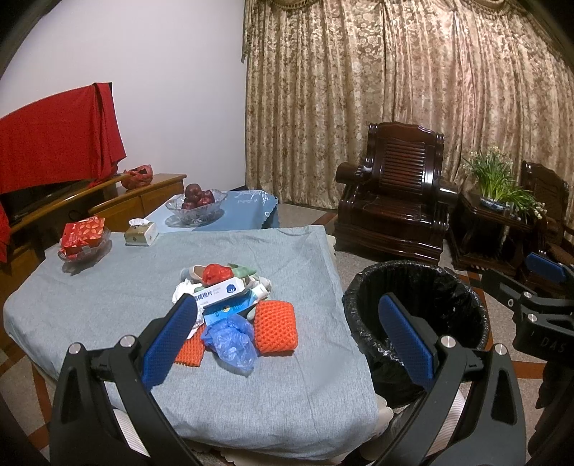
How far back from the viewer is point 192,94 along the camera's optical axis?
69.48 inches

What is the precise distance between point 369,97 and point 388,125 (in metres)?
0.377

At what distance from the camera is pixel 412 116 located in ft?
5.226

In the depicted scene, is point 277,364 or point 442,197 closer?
point 277,364

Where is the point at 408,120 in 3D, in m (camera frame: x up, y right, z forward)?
(1.062, 1.098, 1.617)

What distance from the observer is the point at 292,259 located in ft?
1.964

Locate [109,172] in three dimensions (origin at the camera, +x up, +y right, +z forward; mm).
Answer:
(398, -1132, 1012)

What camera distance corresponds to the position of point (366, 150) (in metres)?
1.783

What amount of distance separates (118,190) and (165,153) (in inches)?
24.79

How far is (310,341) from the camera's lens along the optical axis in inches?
14.12

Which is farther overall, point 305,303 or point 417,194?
point 417,194

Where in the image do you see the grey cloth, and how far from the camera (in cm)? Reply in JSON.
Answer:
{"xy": [251, 376], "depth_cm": 29.4}

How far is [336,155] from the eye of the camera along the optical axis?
2204 mm

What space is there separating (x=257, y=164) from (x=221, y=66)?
4.501 feet

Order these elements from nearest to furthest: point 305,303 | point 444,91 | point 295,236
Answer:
point 305,303
point 295,236
point 444,91

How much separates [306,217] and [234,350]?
79.15 inches

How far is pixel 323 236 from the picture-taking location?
664 millimetres

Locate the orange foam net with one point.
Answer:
(275,332)

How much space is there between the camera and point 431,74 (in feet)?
4.302
